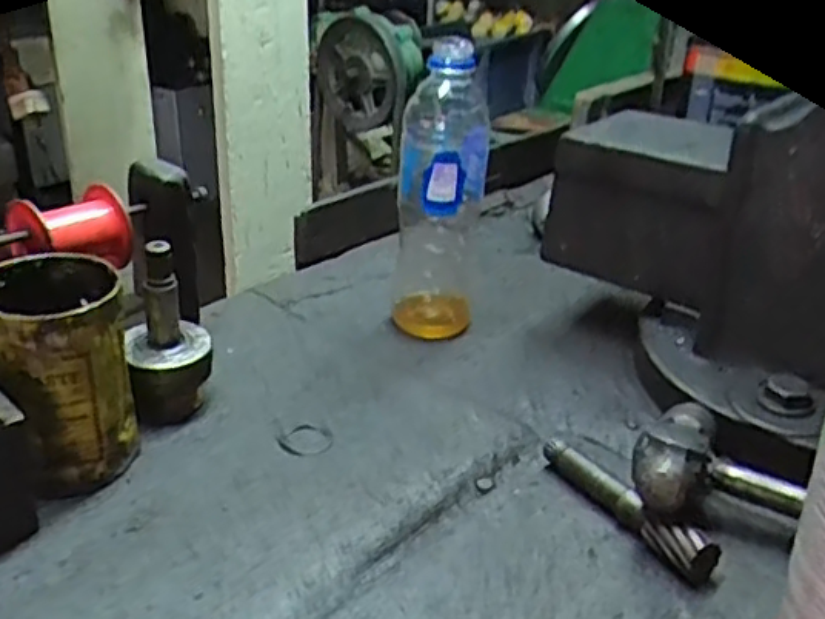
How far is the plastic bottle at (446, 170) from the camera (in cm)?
62.6
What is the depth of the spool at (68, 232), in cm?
51.7
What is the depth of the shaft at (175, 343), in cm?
52.7
